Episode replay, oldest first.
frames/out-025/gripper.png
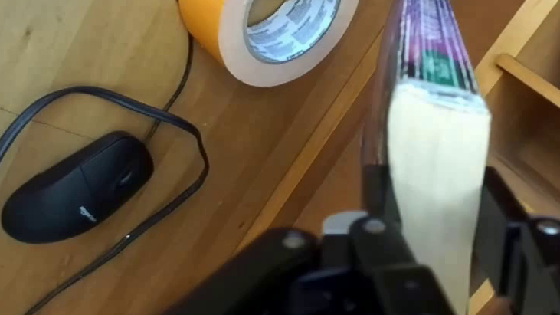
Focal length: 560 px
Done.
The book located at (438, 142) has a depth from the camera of 6.4in.
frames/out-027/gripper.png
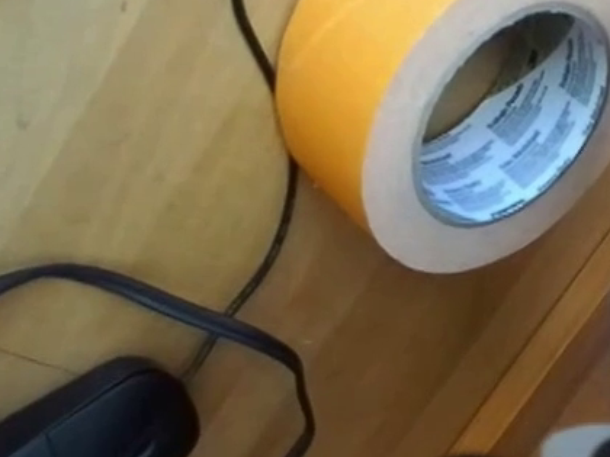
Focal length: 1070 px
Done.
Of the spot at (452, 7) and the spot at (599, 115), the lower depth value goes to the spot at (452, 7).
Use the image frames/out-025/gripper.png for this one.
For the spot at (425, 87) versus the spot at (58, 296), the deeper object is the spot at (58, 296).
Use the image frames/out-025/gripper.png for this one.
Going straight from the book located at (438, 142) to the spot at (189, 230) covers 16.2in.
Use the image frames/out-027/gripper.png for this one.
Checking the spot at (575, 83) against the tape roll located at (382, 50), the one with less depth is the tape roll located at (382, 50).
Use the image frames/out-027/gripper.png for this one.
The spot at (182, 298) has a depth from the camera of 14.9in.
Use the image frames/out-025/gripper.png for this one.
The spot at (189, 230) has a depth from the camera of 21.4in.
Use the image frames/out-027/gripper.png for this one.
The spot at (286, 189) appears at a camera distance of 14.7in.
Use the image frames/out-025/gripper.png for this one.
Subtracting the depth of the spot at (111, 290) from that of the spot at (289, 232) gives -16.1in.
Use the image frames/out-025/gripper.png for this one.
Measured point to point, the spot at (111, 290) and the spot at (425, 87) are 17.2in apart.
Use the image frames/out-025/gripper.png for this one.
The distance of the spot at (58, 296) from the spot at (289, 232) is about 16.9in.
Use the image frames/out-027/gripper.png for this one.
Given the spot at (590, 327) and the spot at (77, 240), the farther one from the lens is the spot at (590, 327).
